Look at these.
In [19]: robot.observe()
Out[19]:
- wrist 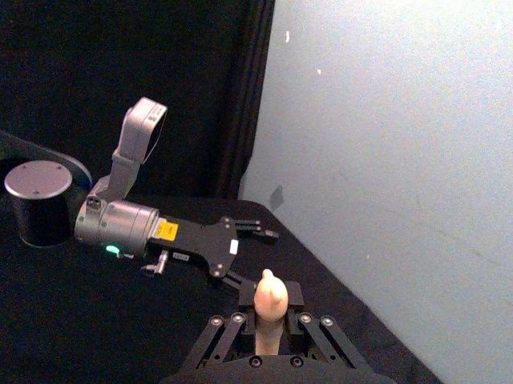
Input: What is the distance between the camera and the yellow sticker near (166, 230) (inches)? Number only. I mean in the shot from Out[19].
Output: 13.7
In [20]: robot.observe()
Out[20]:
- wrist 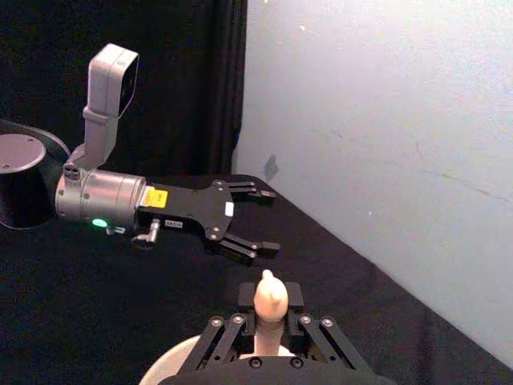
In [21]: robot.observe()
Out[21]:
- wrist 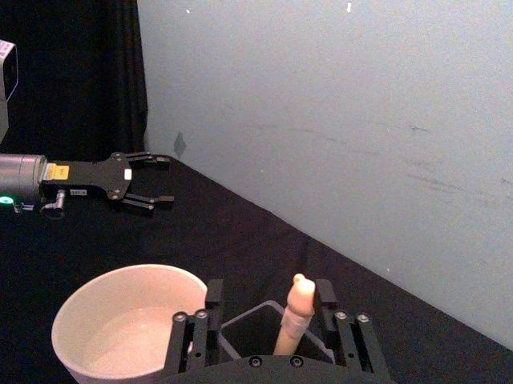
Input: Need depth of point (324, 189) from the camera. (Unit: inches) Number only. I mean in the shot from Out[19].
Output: 26.0
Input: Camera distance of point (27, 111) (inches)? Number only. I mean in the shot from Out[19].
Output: 28.5
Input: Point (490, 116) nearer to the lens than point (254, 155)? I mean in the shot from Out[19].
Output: Yes
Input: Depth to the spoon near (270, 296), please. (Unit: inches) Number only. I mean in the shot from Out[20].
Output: 5.4
